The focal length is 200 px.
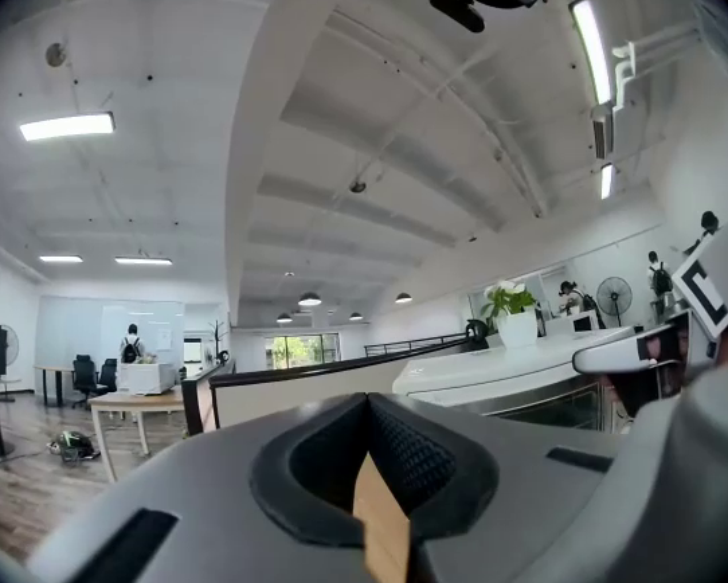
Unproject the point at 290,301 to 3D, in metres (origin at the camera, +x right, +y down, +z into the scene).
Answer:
(-2.133, 0.291, 5.722)

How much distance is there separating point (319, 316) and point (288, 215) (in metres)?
2.930

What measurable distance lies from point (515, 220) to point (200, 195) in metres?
7.135

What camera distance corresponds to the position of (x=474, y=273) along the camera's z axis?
5.308 m

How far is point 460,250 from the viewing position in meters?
5.698

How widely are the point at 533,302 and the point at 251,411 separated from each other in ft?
2.779

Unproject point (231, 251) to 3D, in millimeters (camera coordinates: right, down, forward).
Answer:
(-1416, -430, 1941)

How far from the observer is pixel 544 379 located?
20.9cm

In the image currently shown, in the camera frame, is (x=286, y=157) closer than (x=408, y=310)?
Yes

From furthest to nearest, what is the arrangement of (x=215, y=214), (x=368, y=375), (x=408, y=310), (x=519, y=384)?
(x=408, y=310), (x=215, y=214), (x=368, y=375), (x=519, y=384)

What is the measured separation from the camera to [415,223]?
4.878 metres

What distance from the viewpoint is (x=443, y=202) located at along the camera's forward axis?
4057 mm

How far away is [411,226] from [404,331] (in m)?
3.061

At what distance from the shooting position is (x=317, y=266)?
5513 millimetres

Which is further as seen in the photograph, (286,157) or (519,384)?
(286,157)

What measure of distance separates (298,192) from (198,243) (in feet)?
9.223

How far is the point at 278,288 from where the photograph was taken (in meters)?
5.451

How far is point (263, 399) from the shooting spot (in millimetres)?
598

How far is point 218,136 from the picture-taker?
1881 mm

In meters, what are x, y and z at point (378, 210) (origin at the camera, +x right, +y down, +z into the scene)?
(0.302, -1.758, 4.205)

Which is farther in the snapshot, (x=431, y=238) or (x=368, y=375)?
(x=431, y=238)

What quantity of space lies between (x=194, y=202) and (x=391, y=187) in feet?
11.706

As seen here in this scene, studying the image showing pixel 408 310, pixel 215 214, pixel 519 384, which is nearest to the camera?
pixel 519 384
